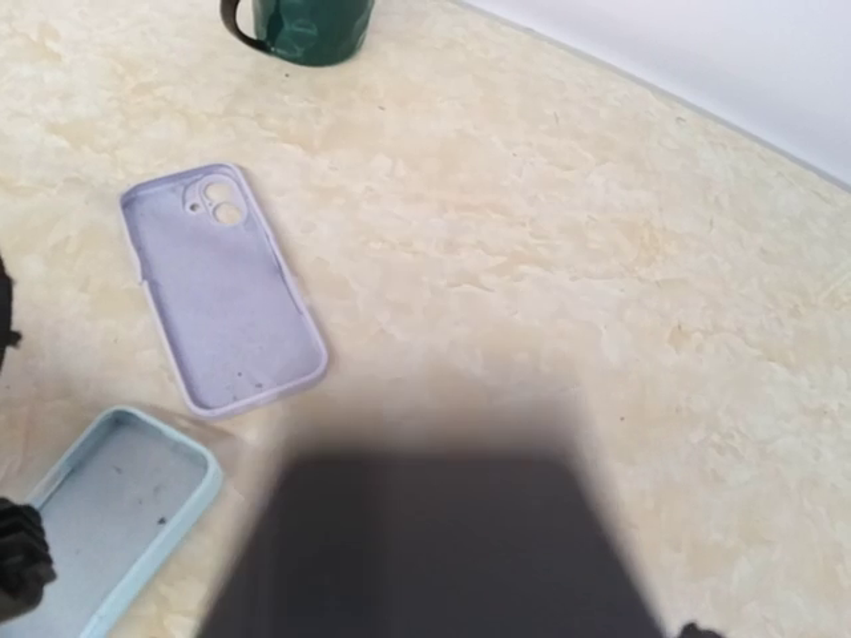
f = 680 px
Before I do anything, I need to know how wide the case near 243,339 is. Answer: 7.7 cm
